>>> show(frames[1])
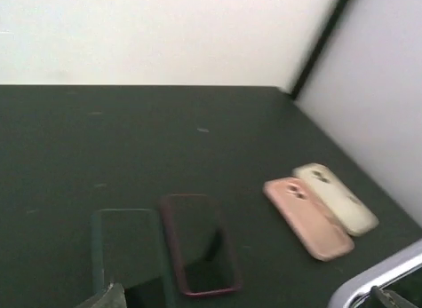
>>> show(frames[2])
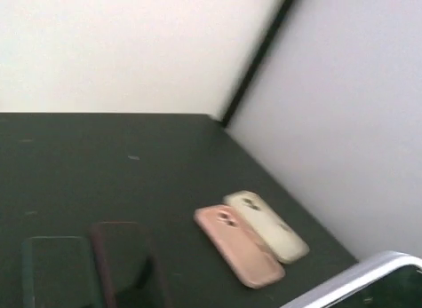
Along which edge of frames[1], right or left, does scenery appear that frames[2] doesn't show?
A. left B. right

A.

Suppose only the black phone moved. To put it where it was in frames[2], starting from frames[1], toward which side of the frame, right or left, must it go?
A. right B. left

B.

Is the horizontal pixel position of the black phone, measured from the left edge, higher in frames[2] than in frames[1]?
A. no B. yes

A.

